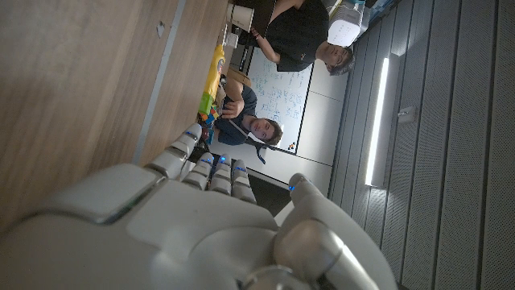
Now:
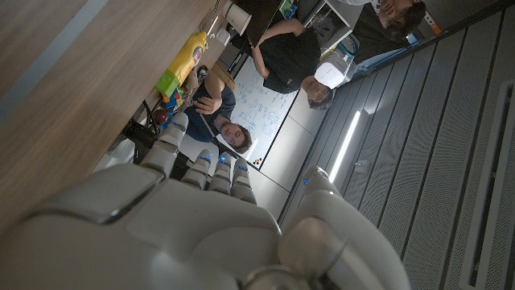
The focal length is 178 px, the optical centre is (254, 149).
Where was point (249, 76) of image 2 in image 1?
[260, 66]
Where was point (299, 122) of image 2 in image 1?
[323, 93]
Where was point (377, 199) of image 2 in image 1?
[435, 144]
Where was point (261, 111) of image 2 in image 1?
[282, 96]
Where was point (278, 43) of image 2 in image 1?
[280, 23]
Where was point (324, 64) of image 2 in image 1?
[334, 23]
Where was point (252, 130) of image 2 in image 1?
[278, 118]
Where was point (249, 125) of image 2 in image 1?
[274, 114]
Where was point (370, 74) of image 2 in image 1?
[389, 12]
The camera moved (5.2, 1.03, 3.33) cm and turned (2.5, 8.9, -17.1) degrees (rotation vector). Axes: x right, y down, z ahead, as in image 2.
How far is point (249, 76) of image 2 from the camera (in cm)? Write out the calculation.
Same point in image 1: (260, 66)
Lens distortion: small, but non-square pixels can throw off triangulation
Estimated depth ≈ 209.9 cm
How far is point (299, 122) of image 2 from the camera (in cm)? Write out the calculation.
Same point in image 1: (323, 93)
Lens distortion: small
With the camera's turn undone = (323, 93) rotated by (-2.5, -8.9, 17.1) degrees = (304, 121)
Shift in x = 304 − 299 = 5 px, too small to triangulate
Estimated depth ≈ 253.9 cm
